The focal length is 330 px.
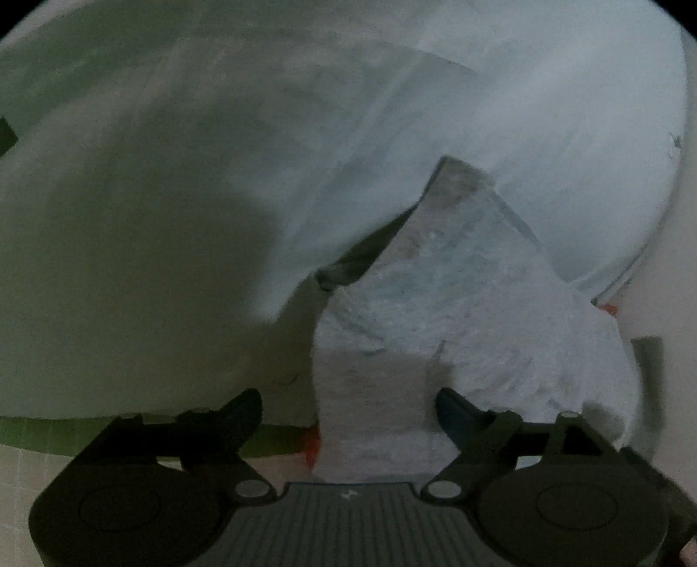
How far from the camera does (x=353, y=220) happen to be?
0.141m

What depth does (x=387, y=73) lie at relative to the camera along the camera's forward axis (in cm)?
10.2

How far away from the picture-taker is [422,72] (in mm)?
104

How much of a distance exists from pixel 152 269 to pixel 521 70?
0.202 m

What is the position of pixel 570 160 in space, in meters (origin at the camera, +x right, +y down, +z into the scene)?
(0.135, -0.088, 0.147)

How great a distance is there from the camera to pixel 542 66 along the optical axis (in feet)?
0.351

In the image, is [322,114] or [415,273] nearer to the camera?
[322,114]

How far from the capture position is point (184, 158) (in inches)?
3.96

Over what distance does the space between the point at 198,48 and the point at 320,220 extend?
9.0 centimetres

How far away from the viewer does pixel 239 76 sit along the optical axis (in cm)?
8.7

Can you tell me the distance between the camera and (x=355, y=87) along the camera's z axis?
0.103 meters

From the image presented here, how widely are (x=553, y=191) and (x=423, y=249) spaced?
0.343 ft

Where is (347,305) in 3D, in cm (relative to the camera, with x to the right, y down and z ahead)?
(-0.1, 0.0, 13.5)

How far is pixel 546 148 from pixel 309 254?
0.471ft

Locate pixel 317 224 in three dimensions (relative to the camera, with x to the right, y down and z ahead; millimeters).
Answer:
(-14, -36, 138)

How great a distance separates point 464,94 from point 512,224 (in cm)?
8.3

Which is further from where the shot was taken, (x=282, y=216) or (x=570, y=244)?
(x=570, y=244)

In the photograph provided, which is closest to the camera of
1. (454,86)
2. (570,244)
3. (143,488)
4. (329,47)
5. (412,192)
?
(143,488)

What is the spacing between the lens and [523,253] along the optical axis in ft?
0.559

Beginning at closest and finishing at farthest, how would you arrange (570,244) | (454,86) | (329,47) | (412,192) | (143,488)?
(143,488) < (329,47) < (454,86) < (412,192) < (570,244)

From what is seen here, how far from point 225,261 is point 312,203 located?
0.048 metres

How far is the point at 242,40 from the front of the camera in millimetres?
79
